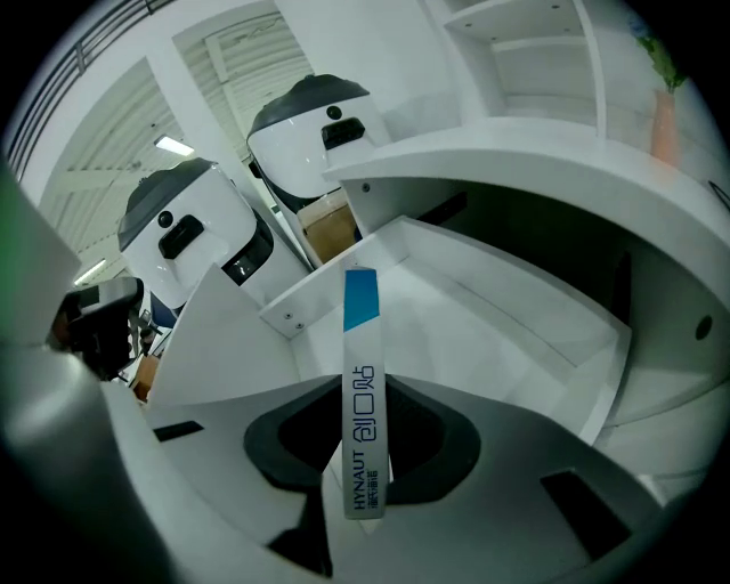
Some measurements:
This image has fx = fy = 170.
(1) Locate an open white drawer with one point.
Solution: (489, 307)
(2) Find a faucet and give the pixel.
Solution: This image doesn't seem to have a faucet in it.
